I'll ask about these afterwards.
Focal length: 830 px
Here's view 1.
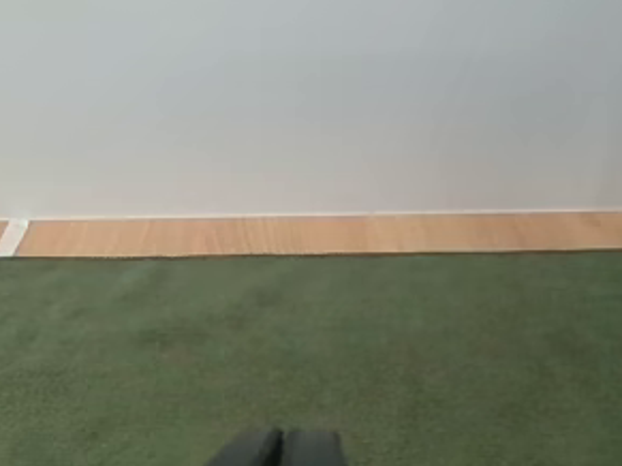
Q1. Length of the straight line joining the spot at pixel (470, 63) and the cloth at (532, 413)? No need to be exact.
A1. 208 mm

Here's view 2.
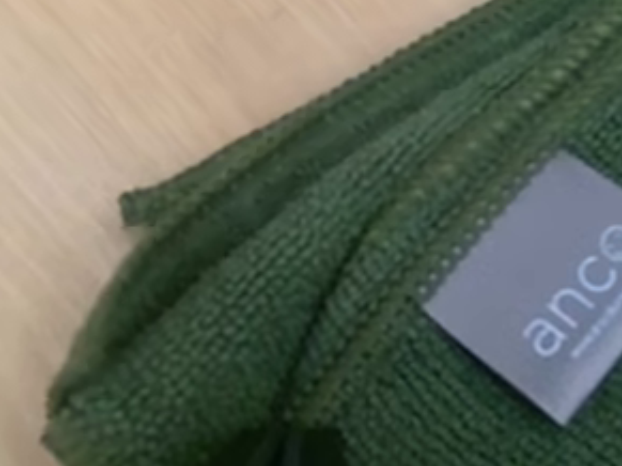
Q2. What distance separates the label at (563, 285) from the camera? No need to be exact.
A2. 120 mm

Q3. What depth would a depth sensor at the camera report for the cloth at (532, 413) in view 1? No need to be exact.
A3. 333 mm

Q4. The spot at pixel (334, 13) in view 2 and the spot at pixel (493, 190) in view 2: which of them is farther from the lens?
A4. the spot at pixel (334, 13) in view 2

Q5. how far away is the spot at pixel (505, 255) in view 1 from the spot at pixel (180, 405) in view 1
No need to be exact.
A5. 200 mm

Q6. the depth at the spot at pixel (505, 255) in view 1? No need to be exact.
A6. 447 mm

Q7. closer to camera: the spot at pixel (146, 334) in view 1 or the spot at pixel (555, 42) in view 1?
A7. the spot at pixel (146, 334) in view 1

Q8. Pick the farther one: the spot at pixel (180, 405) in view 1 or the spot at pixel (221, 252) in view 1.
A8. the spot at pixel (221, 252) in view 1

